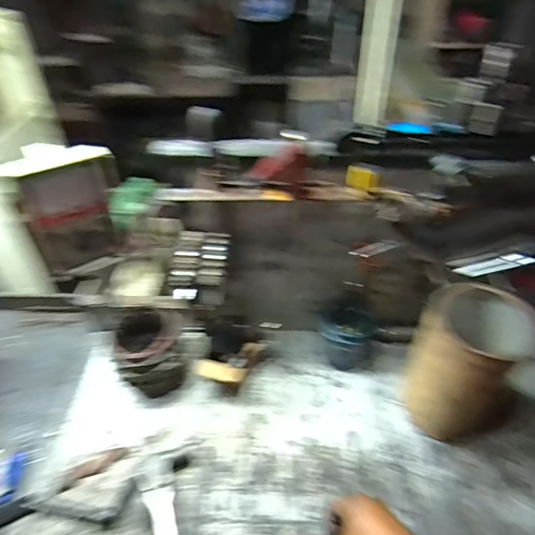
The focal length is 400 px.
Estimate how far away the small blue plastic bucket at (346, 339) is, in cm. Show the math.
Opposite edges: (346, 309), (346, 370)
Actual span ~ 11.5 cm
Span in pixels = 370 - 309 = 61 px
Distance = focal length * actual span / span in pixels = 400 * 11.5 / 61 = 75.4 cm
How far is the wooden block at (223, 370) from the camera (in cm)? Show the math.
Opposite edges: (193, 366), (245, 377)
Actual span ~ 9.2 cm
Span in pixels = sqrt((245 - 193)**2 + (377 - 366)**2) = 53 px
Distance = focal length * actual span / span in pixels = 400 * 9.2 / 53 = 69.4 cm
